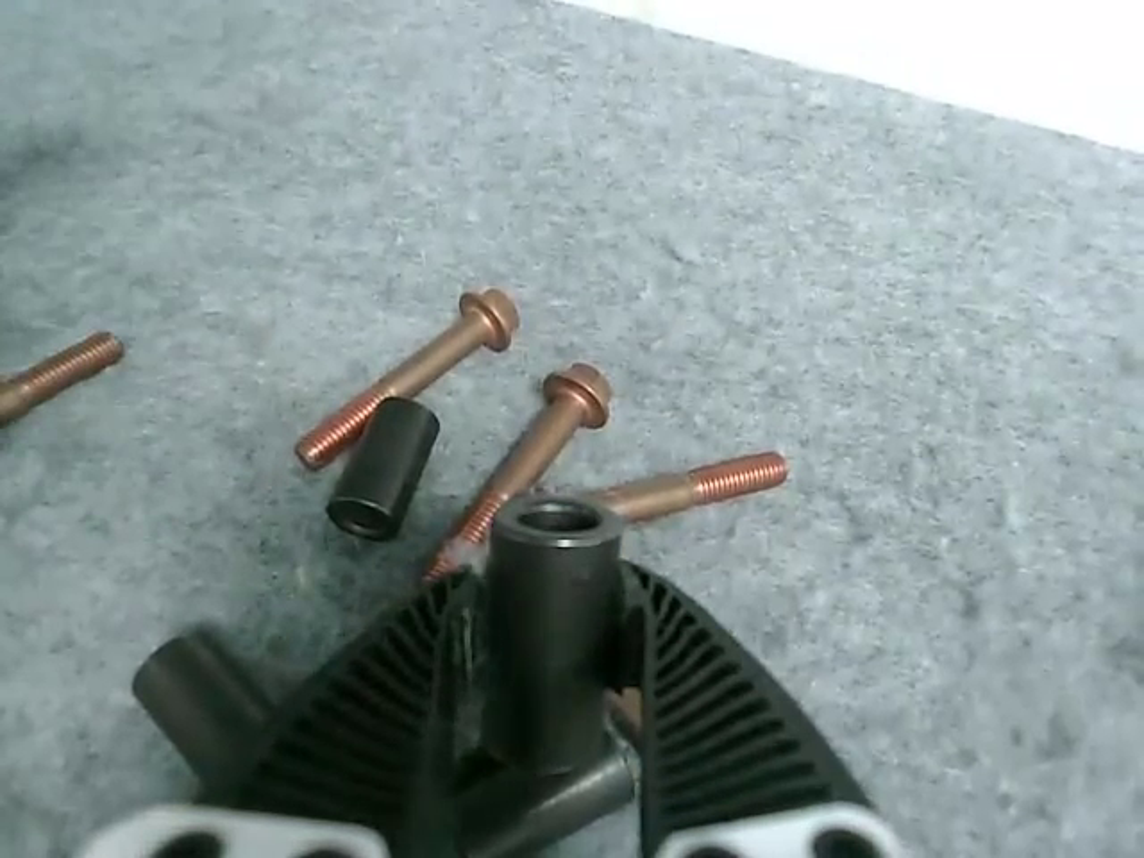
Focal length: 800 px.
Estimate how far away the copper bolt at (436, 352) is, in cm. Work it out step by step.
Actual size ≈ 7.1 cm
Opposite edges: (299, 441), (512, 304)
Size in pixels = √((512 - 299)² + (441 - 304)²) = 253 px
Distance = focal length × actual size / size in pixels = 800 × 7.1 / 253 = 22.5 cm
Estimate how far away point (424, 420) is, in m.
0.210
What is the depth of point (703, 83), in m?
0.369
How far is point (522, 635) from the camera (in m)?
0.115
